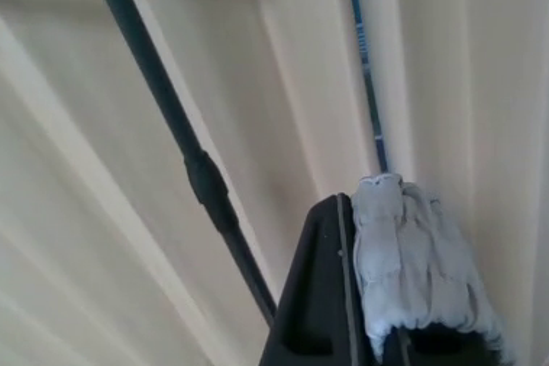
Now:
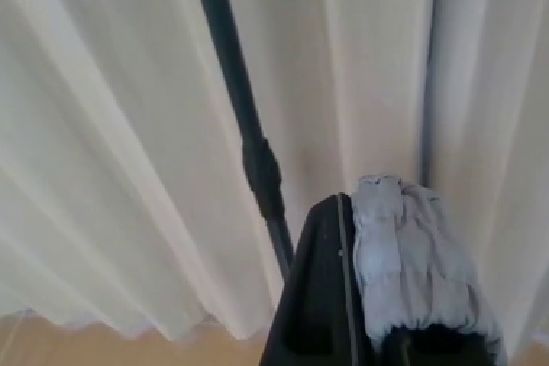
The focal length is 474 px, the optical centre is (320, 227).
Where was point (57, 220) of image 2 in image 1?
[55, 279]
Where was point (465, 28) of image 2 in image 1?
[394, 46]
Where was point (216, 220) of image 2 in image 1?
[204, 265]
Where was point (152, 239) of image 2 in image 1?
[149, 292]
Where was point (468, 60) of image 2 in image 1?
[404, 76]
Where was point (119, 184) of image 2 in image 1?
[111, 239]
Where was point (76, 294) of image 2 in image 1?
[84, 355]
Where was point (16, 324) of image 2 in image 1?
out of view
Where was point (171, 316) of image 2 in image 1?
out of view
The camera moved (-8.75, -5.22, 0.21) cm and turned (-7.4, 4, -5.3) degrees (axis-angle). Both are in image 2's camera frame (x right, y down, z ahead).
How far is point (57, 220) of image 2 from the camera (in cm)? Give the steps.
Match in image 1: (55, 279)
Lens distortion: small
Corrected for the turn = (55, 279) rotated by (7.4, -4, 5.3) degrees = (9, 191)
Disparity in x = 9 - 57 = -48 px
Pixels from centre = 9 - 320 = -311 px
Depth = (focal length * move right - pixels from centre * move ahead) / disparity = (474 * (-8.75) - (-311) * 0.21) / (-48) = (-4147.5 - (-65.31)) / (-48) = -4082.19 / (-48) = 85.0 cm
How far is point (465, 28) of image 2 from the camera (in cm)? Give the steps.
Match in image 1: (394, 46)
Lens distortion: small
Corrected for the turn = (394, 46) rotated by (7.4, -4, 5.3) degrees = (384, -19)
Disparity in x = 384 - 465 = -81 px
Pixels from centre = 384 - 320 = 64 px
Depth = (focal length * move right - pixels from centre * move ahead) / disparity = (474 * (-8.75) - 64 * 0.21) / (-81) = (-4147.5 - 13.44) / (-81) = -4160.94 / (-81) = 51.4 cm
